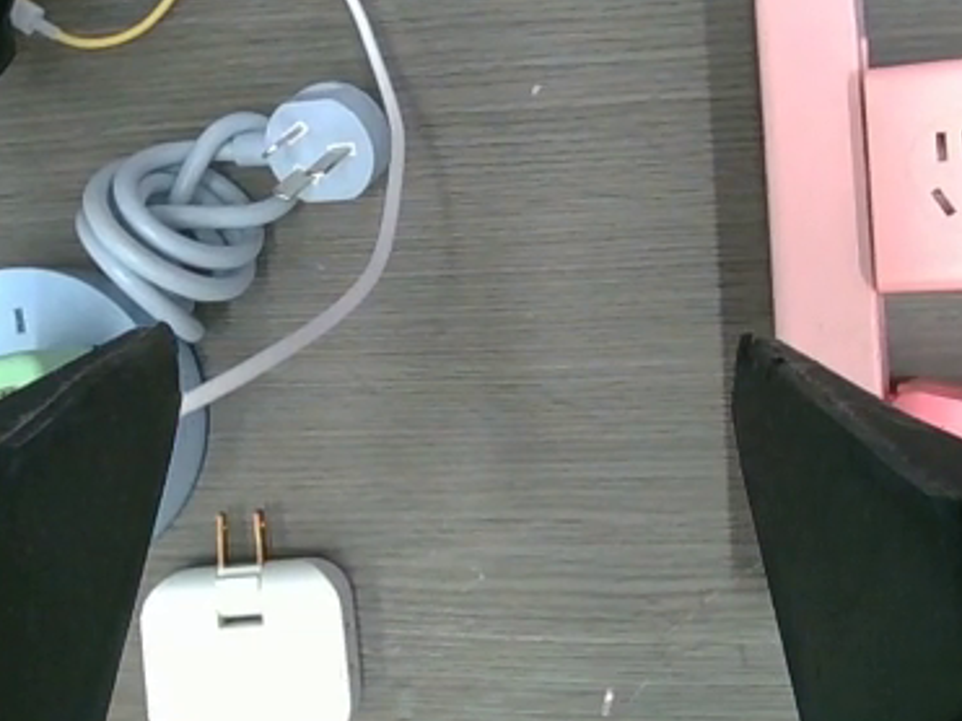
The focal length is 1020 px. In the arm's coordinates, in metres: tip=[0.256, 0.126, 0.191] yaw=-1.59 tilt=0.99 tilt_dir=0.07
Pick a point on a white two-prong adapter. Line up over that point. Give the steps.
White two-prong adapter: pixel (247, 644)
Where the gripper would land: (534, 355)
Error right in the picture ≈ -0.087 m
Error up in the picture ≈ -0.090 m
Picture right, in the arm's axes = (cos(yaw), sin(yaw)) = (cos(-1.59), sin(-1.59)) = (-0.019, -1.000)
Picture up, in the arm's axes = (-sin(yaw), cos(yaw)) = (1.000, -0.019)
Move = error right × picture right + error up × picture up = -0.087 × (-0.019, -1.000) + (-0.090) × (1.000, -0.019) = (-0.088, 0.089) m
New position = tip + move = (0.256, 0.126) + (-0.088, 0.089) = (0.168, 0.215) m
Distance to move = √((-0.088)² + 0.089²) = 0.125 m
Lined up to begin with (within 0.02 m)? 0.125 ≥ 0.02, so no
